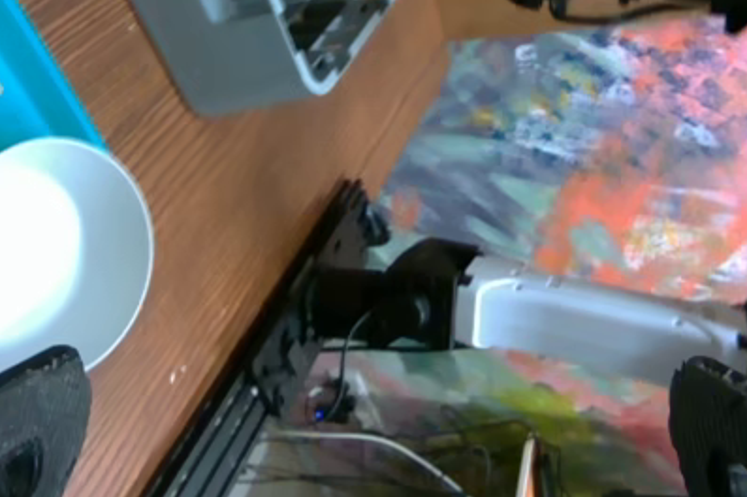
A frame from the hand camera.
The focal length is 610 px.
Input: Along the approach vector, what's the offset from the TCP to the smaller white dish @ [31, 240] (mm)? Digits only.
Output: 205
Input: The gripper must shift which way to line up with the smaller white dish @ [31, 240], left or right?
Output: left
